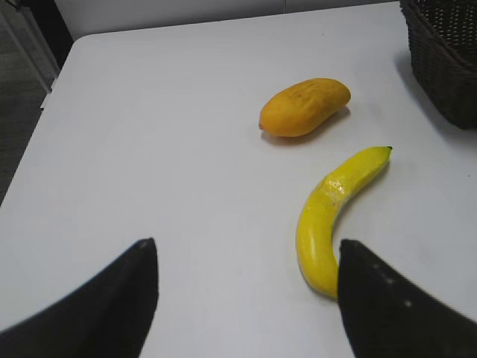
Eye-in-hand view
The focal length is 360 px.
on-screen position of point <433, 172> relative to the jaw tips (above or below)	above
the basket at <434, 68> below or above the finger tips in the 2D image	above
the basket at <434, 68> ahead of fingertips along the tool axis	328mm
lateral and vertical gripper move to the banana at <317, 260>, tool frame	right by 62mm, down by 111mm
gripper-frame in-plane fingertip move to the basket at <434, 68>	right by 214mm, up by 32mm
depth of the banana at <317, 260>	313mm
